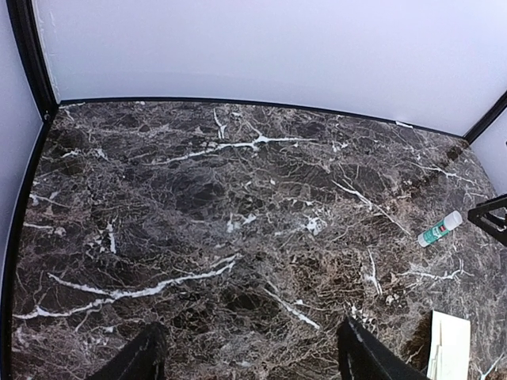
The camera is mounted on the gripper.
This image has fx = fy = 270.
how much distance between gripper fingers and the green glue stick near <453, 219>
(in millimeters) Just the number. 397
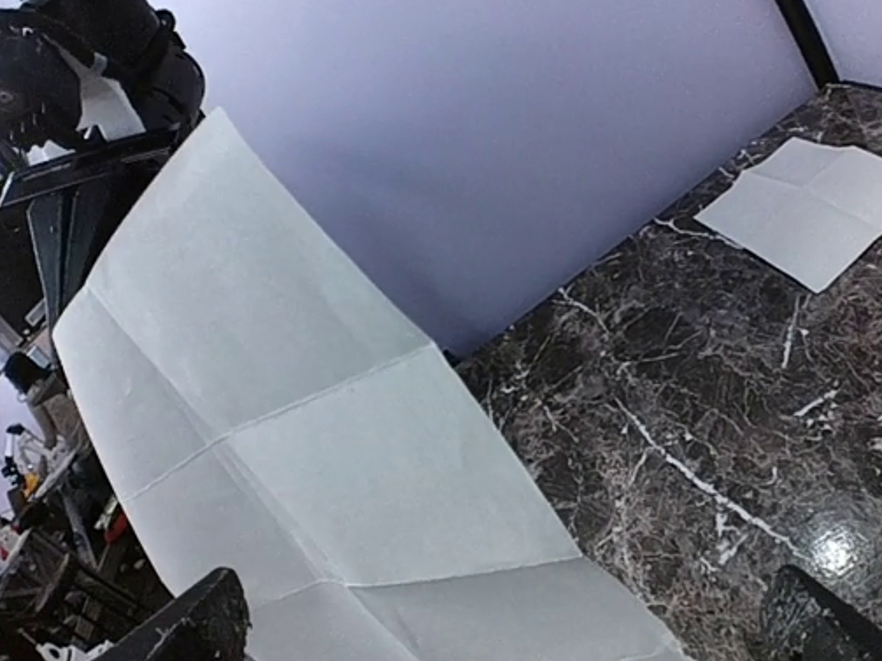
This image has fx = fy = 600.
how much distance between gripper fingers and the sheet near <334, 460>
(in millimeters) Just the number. 93
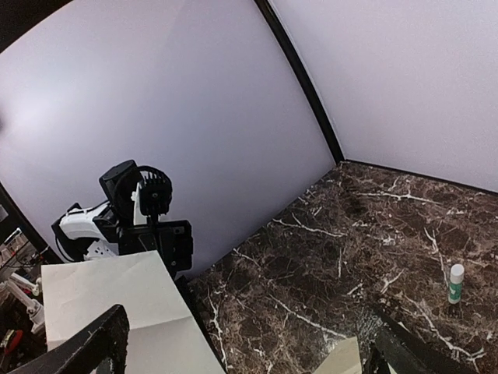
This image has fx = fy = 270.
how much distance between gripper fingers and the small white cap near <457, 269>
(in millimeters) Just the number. 407
